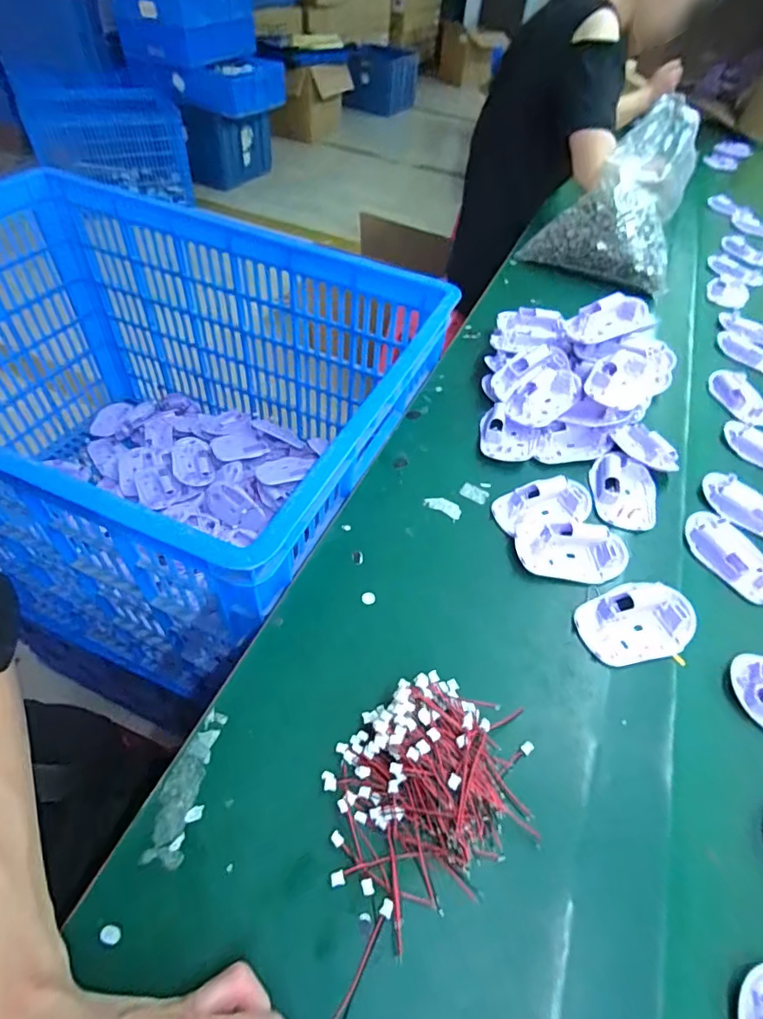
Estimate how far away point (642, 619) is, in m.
0.393
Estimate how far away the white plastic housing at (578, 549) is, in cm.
44.1
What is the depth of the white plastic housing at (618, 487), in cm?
49.3
